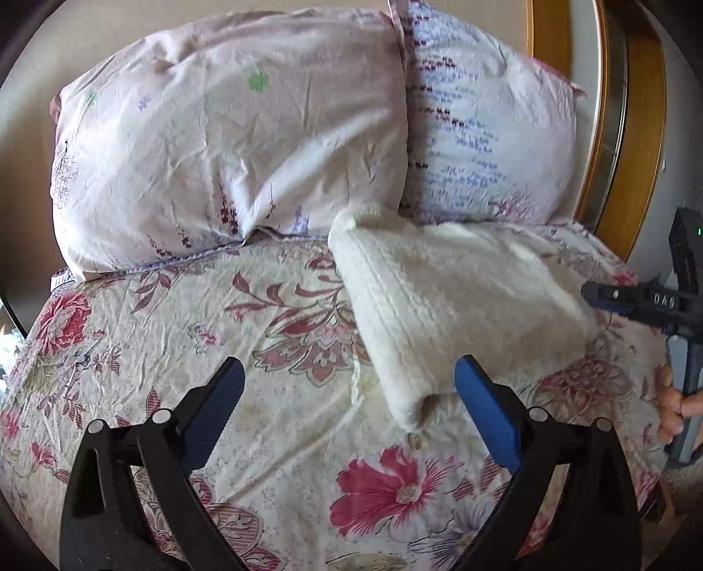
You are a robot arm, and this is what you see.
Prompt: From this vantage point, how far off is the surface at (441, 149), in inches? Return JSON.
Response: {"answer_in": 13.3}

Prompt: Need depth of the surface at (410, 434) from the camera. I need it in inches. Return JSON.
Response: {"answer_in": 6.1}

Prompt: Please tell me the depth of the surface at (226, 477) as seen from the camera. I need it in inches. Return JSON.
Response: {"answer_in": 4.8}

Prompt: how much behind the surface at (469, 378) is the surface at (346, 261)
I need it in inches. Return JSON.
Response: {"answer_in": 5.6}

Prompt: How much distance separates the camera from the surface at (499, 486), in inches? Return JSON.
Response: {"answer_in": 4.5}

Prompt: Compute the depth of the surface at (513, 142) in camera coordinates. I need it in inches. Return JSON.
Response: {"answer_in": 12.7}

